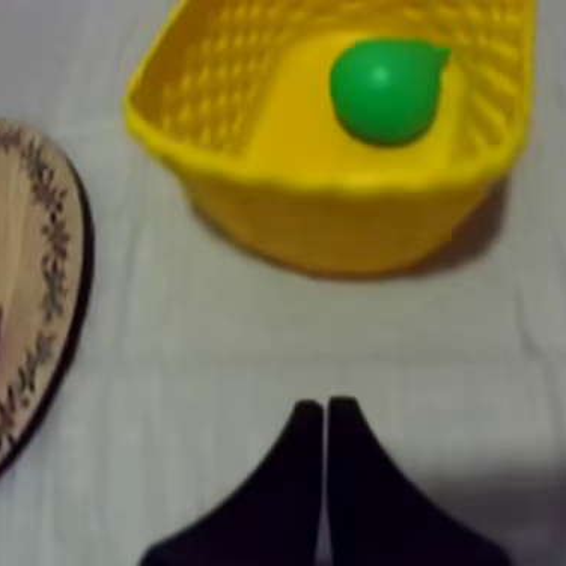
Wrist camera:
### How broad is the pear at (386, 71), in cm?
roughly 6.4 centimetres

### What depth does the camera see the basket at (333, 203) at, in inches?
Approximately 9.0 inches.

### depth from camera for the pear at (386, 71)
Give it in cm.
That's 32.0 centimetres.

